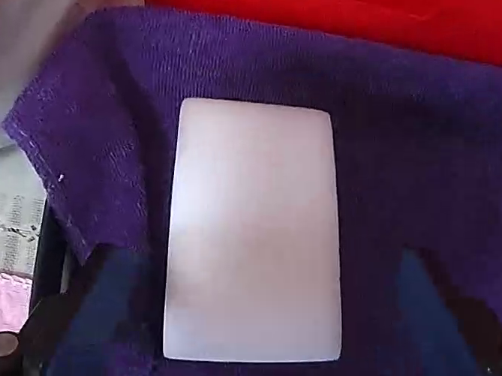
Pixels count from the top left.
A crop window starts centred on the image; to bring it closer to the purple towel at (x=460, y=151), should it slide right or left?
Answer:
right
Between the purple towel at (x=460, y=151) and the image centre, which has the larger pixel x-coordinate, the centre or the object?
Answer:
the object
